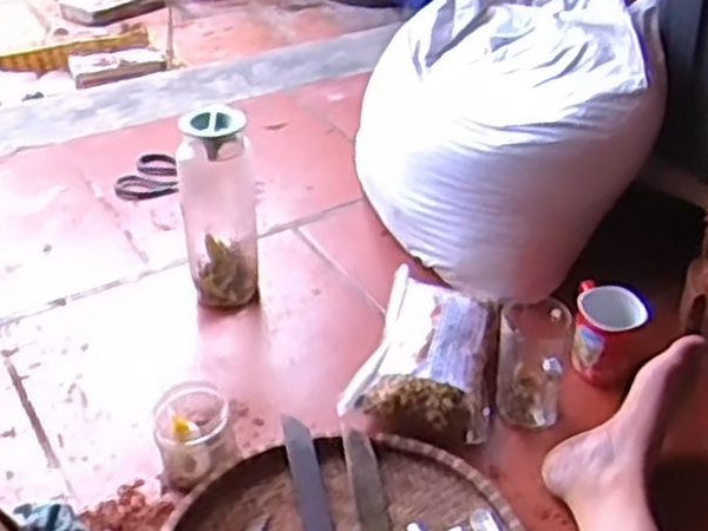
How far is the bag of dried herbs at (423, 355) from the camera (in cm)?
101.3
